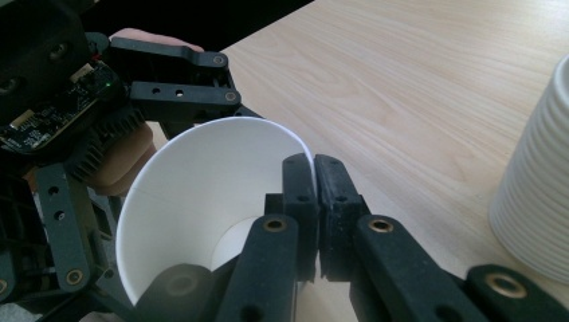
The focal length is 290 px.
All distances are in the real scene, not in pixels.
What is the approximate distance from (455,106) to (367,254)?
236 mm

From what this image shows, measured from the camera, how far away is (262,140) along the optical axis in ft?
0.348

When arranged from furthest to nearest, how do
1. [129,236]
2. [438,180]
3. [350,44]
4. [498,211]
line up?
[350,44] > [438,180] > [498,211] > [129,236]

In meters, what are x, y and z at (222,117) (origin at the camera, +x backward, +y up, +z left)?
(-0.144, 0.021, 0.031)

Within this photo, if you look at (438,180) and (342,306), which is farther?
(438,180)

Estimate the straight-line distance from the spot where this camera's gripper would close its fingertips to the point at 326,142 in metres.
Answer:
0.155

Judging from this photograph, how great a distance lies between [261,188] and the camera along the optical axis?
0.144 metres

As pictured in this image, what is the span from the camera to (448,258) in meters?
0.175

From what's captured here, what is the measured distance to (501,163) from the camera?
0.673 feet

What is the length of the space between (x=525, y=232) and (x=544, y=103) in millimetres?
69

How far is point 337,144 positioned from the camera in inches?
10.18

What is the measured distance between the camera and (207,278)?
0.055m

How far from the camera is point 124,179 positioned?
15.2 cm

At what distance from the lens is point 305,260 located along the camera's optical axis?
81mm

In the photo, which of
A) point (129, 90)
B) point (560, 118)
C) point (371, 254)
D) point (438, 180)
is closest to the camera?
point (371, 254)

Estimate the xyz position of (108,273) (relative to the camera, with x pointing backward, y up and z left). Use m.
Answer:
(-0.108, -0.042, 0.066)

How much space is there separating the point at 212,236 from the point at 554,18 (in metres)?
0.381

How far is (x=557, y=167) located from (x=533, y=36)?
0.242 metres

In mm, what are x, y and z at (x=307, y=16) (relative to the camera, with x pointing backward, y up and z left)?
(-438, 217, -36)

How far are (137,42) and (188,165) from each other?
0.076 meters

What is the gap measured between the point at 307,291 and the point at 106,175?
0.440 ft

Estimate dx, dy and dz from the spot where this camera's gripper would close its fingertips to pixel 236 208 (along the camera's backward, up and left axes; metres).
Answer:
(-0.039, -0.018, 0.033)

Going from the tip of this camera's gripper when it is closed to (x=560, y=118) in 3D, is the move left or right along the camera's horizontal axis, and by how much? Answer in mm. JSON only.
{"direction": "right", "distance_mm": 96}

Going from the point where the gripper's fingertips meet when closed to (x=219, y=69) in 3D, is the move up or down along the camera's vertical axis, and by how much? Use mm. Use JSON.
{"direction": "up", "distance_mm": 52}

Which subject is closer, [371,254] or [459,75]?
[371,254]

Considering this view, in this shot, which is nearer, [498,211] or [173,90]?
[173,90]

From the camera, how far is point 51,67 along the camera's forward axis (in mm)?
111
